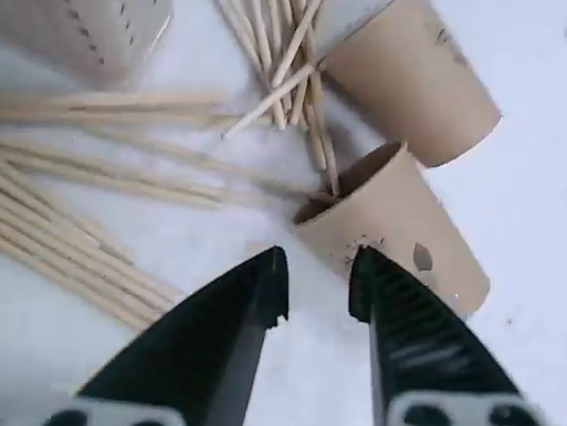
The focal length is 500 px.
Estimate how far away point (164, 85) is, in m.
0.294
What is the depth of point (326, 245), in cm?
23.4
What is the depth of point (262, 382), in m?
0.271
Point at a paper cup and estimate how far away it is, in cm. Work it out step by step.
Position in the image: (402, 66)
Edge pixels: (368, 20), (475, 146)
Apparent size = sqrt((475 - 368)**2 + (146 - 20)**2) = 165 px
Actual size ~ 8.8 cm
Distance from the camera = focal length * actual size / apparent size = 500 * 8.8 / 165 = 26.7 cm
